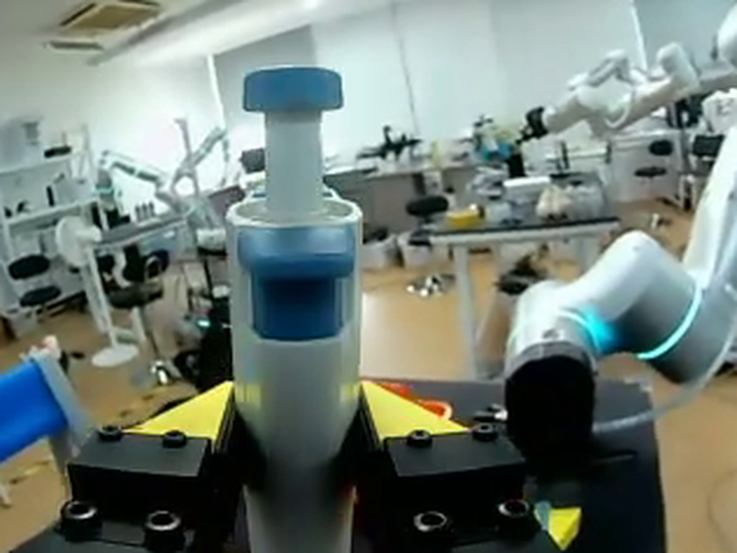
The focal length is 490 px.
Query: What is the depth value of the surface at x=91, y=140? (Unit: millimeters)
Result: Approximately 4639 mm.
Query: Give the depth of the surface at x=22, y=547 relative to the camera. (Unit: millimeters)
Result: About 447 mm.
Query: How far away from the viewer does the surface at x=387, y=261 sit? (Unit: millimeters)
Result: It's 4003 mm away.
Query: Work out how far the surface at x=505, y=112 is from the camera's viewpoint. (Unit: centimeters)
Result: Its depth is about 485 cm.
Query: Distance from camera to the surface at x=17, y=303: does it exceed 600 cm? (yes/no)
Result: No.
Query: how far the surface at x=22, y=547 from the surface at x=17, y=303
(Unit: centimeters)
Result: Straight line: 435 cm.
